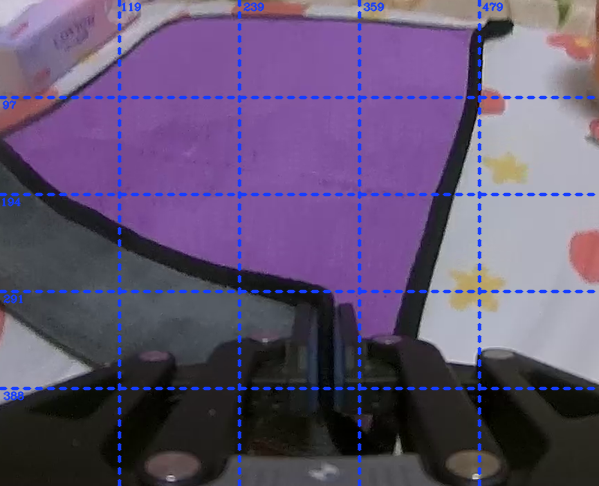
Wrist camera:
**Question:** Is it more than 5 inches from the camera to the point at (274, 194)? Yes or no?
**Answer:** yes

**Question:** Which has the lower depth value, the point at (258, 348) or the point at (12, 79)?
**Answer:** point at (258, 348)

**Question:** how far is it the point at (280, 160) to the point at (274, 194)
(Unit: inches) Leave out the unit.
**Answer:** 1.0

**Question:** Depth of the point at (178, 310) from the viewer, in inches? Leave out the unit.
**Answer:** 6.7

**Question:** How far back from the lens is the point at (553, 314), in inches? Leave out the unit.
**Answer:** 7.4

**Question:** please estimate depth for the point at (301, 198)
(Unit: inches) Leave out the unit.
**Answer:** 9.9

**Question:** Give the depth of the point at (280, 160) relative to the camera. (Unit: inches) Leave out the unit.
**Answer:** 10.8

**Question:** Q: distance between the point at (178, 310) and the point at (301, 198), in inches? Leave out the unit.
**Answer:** 4.0

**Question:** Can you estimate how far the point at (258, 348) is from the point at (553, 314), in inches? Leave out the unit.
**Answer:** 5.6

